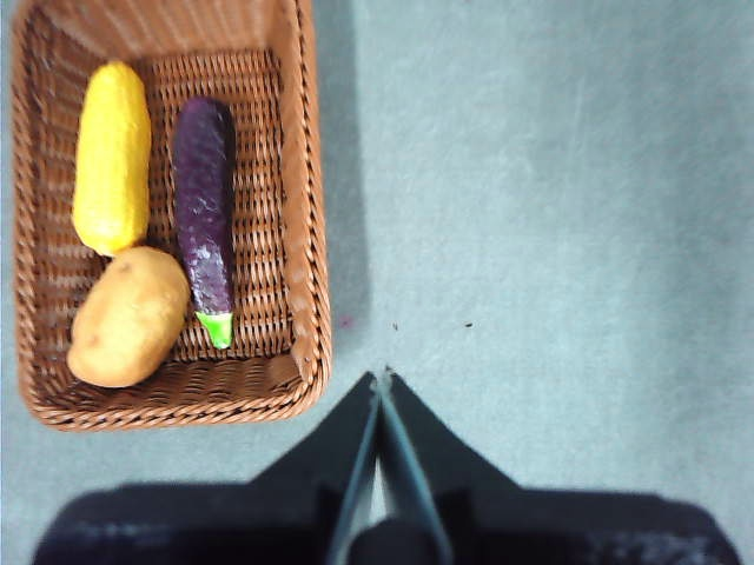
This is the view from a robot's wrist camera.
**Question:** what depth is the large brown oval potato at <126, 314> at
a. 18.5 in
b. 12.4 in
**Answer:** b. 12.4 in

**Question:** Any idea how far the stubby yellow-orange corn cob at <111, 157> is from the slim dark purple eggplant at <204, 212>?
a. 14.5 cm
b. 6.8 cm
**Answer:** b. 6.8 cm

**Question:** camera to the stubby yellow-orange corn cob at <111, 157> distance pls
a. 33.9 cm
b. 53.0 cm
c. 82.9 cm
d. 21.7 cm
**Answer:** a. 33.9 cm

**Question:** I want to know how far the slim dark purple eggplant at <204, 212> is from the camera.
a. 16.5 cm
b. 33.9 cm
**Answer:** b. 33.9 cm

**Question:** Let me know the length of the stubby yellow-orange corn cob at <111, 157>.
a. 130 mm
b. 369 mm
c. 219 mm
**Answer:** a. 130 mm

